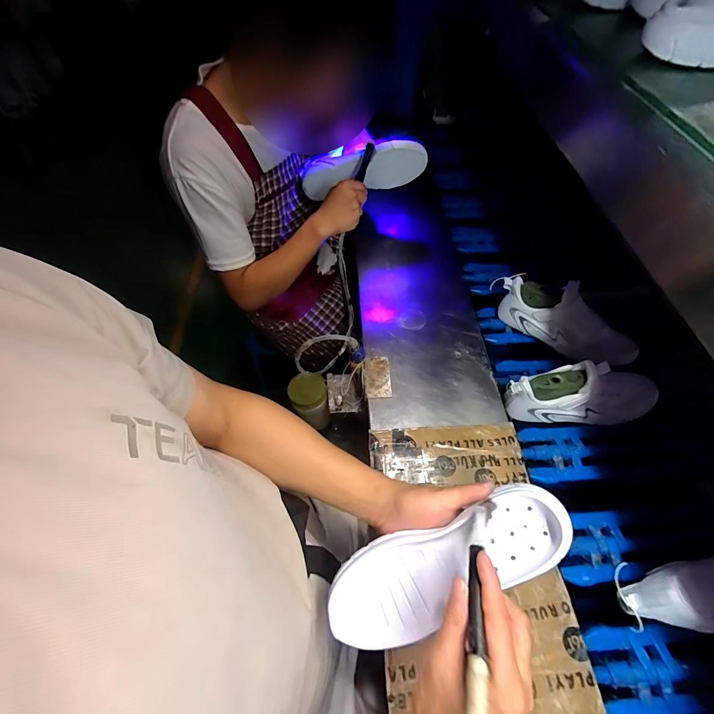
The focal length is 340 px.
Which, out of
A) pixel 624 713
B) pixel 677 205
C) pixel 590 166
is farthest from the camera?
pixel 590 166

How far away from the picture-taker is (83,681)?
20.8 cm

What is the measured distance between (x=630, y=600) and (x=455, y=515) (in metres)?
0.29

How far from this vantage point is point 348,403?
25.77 inches

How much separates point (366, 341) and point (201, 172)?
0.40 m

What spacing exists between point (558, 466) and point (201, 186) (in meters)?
0.76

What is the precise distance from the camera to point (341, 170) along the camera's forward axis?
2.386 ft

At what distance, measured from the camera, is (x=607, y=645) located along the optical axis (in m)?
0.45

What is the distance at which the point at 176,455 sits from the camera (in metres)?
0.21

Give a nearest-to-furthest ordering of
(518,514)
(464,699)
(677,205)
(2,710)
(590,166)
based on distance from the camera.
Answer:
(2,710) < (464,699) < (518,514) < (677,205) < (590,166)

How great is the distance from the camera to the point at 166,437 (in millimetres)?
216

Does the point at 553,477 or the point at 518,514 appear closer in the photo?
the point at 518,514

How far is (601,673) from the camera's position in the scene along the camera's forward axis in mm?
433

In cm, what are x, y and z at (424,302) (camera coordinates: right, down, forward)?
(14.5, -11.8, 72.9)

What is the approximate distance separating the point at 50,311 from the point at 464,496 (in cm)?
39.0

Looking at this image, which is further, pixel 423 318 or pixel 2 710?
pixel 423 318

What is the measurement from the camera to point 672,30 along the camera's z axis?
433 mm

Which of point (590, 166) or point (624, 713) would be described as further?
point (590, 166)

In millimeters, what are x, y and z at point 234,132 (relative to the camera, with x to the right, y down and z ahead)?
(-226, -413, 627)

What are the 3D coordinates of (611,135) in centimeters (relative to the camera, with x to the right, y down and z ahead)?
(47.1, -41.0, 62.9)

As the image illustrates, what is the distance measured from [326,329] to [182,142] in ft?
1.61

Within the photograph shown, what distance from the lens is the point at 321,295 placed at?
88.6cm

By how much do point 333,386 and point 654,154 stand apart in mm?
690
